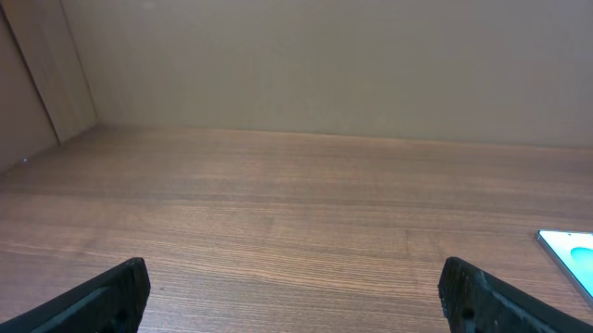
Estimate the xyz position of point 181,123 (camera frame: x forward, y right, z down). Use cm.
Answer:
(67.9, -26.3, -10.0)

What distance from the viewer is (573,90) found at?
53.5 centimetres

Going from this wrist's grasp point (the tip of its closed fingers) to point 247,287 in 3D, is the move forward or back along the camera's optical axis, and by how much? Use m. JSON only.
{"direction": "forward", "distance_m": 0.205}

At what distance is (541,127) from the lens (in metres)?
0.57

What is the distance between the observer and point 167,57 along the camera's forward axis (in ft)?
2.00

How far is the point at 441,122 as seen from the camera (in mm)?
596

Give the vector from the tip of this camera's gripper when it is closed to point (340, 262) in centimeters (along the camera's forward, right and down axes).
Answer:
(23.5, 4.9, 7.1)

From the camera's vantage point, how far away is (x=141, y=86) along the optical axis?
64.9 centimetres

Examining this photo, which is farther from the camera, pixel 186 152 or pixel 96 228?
pixel 186 152

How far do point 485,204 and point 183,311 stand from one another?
0.41 metres

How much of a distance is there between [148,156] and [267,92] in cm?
25.9

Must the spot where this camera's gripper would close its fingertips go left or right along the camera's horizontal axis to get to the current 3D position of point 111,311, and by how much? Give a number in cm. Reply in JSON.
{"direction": "left", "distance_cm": 4.7}

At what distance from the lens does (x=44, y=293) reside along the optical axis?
0.29 metres

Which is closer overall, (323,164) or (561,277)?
(561,277)

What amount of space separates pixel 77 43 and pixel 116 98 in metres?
0.13

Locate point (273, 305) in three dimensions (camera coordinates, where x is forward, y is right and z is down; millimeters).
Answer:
(283, -22, 131)

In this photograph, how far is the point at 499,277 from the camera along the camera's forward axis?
311 millimetres

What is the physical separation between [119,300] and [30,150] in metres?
0.68

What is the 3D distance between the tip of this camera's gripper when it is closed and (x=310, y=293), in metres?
0.22

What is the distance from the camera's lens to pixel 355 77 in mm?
576

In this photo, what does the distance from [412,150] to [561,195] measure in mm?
229

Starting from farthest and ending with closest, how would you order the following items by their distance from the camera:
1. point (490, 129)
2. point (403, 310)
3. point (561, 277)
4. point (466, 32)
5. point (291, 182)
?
point (490, 129) → point (466, 32) → point (291, 182) → point (561, 277) → point (403, 310)

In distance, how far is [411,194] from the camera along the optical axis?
1.457 feet

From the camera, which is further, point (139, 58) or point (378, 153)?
point (139, 58)

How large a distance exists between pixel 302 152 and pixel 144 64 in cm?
38.3

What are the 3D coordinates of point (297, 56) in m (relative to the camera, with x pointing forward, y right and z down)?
(0.572, 0.002, -0.211)

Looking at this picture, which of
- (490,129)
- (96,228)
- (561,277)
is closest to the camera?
(561,277)
